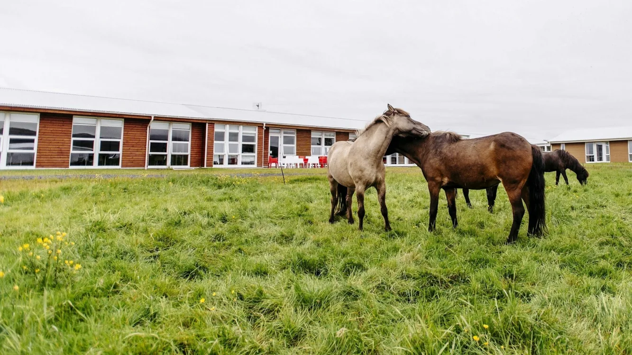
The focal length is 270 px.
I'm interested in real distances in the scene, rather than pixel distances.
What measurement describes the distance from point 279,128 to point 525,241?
2087 centimetres

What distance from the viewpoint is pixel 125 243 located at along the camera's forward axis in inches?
144

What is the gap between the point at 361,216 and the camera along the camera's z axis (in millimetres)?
4832

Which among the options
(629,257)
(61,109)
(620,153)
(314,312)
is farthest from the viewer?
(620,153)

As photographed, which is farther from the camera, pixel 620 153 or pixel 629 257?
pixel 620 153

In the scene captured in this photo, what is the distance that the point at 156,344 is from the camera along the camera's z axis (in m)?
1.76

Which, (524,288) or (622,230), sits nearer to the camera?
(524,288)

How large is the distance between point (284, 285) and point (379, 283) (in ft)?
3.08

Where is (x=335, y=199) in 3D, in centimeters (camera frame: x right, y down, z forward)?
(41, 47, 575)

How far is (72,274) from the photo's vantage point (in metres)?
2.63

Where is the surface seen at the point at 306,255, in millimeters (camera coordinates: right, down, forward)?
(-118, 977, 3426)

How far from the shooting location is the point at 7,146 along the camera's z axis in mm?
15234

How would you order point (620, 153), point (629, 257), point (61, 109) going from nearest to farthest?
point (629, 257)
point (61, 109)
point (620, 153)

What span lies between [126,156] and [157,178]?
35.1 feet

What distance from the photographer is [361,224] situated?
484 cm

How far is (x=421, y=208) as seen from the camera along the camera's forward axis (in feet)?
21.6

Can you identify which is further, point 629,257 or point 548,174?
point 548,174

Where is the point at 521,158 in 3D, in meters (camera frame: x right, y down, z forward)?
(2.92, -0.28, 3.90)

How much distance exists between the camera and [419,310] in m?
2.22

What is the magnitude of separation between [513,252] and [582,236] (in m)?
1.66

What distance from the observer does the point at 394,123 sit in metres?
4.93

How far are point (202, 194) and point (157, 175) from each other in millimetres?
5542

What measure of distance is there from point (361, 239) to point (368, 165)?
4.60ft
